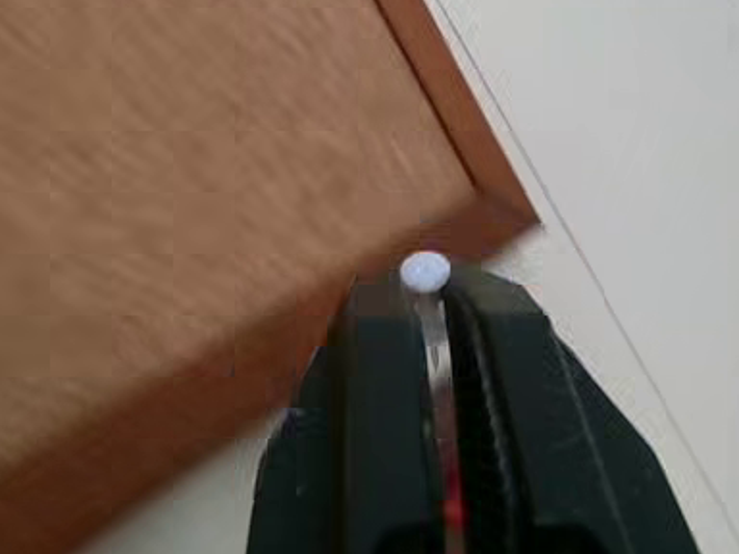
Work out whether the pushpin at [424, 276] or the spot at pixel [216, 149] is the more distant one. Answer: spot at pixel [216, 149]
